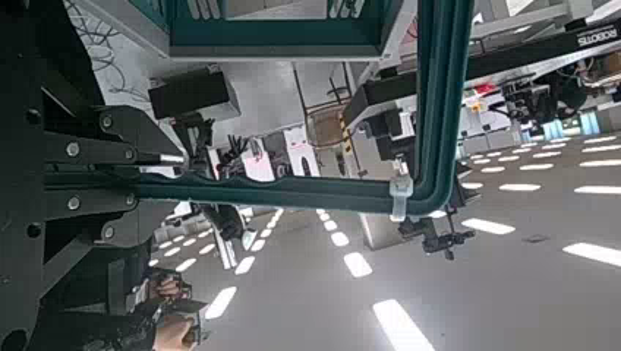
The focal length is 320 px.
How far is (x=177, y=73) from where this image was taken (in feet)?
7.75

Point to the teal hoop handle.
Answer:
[293,190]

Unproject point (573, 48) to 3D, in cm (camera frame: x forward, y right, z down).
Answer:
(134.5, 111.2, -55.8)

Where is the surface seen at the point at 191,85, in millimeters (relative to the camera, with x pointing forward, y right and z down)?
(2415, -926, -718)

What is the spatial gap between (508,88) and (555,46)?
46.6cm

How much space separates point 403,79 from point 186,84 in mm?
1762

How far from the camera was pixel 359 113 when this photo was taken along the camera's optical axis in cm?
149.9

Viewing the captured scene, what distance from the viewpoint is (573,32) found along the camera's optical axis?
1341 mm

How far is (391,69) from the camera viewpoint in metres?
1.37

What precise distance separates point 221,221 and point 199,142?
0.62m

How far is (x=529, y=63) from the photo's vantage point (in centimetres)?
135.5

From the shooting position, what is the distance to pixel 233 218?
245.5 cm

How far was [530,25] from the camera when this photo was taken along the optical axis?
56.53 inches

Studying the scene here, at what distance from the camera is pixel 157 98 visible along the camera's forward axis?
2421 mm
